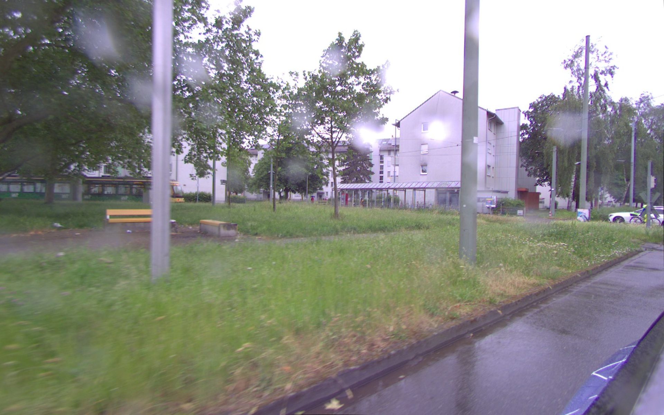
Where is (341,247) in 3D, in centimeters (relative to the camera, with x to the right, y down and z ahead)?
(33, 98, 806)

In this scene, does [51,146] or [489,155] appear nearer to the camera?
[51,146]

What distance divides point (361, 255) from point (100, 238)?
8.14 metres

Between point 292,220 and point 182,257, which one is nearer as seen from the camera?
point 182,257

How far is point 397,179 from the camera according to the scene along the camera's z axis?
47850 millimetres

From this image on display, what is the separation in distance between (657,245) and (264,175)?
43.6 meters

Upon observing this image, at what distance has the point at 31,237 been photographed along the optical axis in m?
9.64

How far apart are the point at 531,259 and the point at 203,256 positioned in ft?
20.5

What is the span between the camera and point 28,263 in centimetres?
460

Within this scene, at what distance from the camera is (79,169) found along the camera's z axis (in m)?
18.5

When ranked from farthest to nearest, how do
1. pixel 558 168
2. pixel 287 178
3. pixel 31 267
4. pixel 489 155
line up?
1. pixel 287 178
2. pixel 489 155
3. pixel 558 168
4. pixel 31 267

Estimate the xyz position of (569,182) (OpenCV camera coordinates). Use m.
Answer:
(23.42, -1.92, 33.23)

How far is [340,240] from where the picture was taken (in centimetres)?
791

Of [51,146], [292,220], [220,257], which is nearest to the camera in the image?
[220,257]

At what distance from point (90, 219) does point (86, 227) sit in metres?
1.54

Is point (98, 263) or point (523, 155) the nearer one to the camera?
point (98, 263)

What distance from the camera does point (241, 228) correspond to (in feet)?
43.6

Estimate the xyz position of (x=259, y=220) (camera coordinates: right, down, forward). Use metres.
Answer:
(-3.11, 0.74, 15.73)

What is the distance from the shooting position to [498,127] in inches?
1745

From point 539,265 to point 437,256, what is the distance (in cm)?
200

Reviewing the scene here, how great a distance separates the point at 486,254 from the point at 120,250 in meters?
6.89

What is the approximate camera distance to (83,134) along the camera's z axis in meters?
13.8

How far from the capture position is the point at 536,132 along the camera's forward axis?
45314 millimetres
